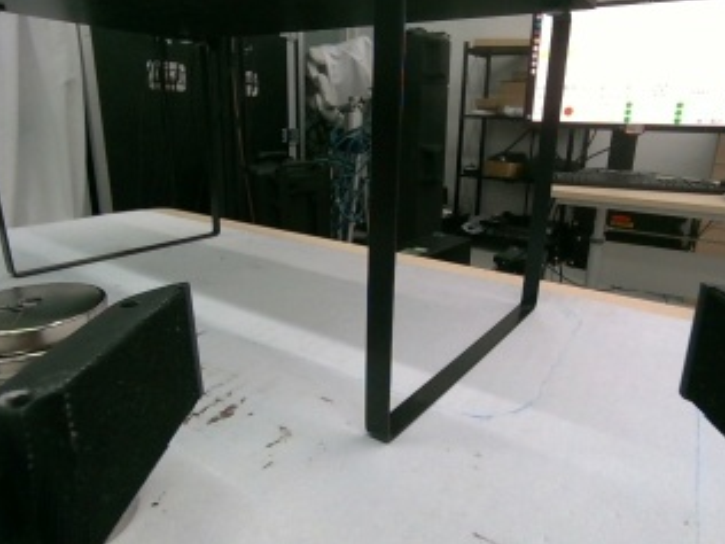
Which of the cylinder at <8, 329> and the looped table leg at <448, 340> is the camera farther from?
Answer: The looped table leg
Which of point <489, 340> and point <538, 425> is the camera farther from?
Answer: Point <489, 340>
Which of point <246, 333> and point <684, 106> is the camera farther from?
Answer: Point <684, 106>
